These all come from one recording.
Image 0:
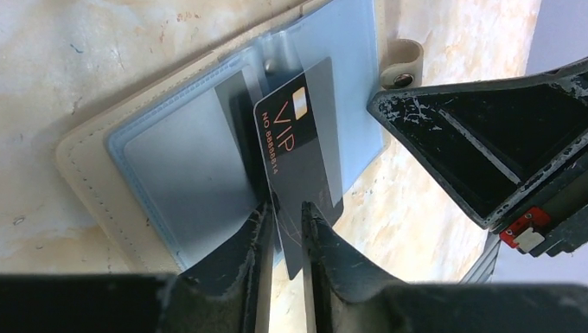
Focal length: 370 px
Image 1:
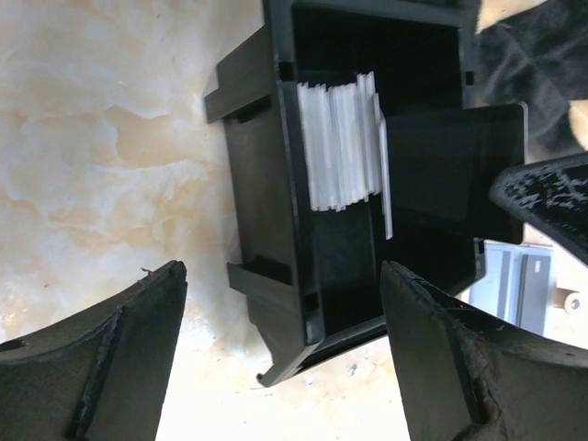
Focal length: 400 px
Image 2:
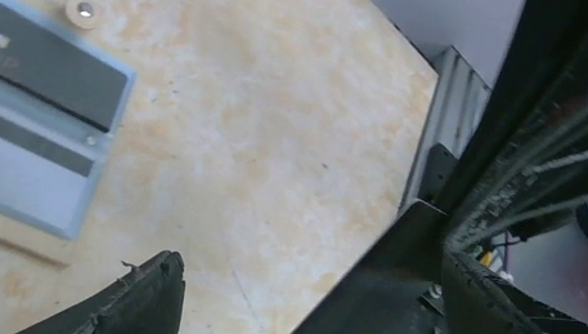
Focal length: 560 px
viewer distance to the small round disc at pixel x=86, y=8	14.6 inches
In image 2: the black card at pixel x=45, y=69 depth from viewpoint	13.1 inches
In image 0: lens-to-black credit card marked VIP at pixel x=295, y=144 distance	6.0 inches
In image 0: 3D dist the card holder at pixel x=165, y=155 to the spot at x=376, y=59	4.8 inches
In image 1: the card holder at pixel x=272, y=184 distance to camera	6.7 inches
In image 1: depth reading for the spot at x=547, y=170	5.3 inches
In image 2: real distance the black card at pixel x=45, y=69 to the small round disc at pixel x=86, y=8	2.4 inches
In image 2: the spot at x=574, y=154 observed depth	6.8 inches
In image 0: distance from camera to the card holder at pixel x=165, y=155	4.5 inches
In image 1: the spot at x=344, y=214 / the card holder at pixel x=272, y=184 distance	4.1 inches
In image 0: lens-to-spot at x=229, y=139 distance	5.1 inches
